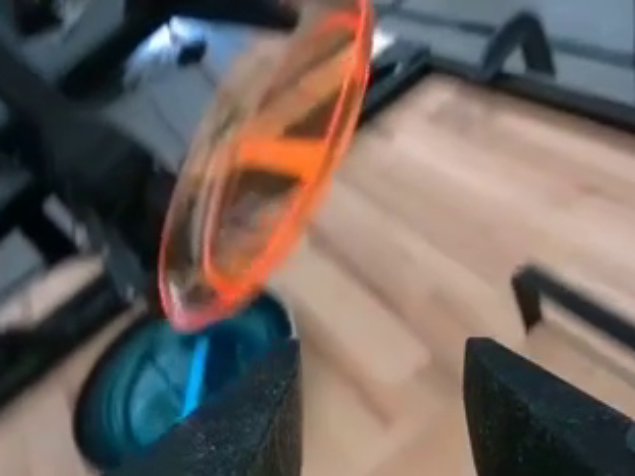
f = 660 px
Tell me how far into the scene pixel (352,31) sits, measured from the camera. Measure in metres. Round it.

0.25 m

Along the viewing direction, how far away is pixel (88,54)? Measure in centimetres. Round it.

98 cm

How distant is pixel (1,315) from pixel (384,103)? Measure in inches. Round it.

21 in

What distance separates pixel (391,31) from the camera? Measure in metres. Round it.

2.97 m

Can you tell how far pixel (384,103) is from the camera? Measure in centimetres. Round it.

76 cm

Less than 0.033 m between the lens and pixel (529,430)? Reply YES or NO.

NO

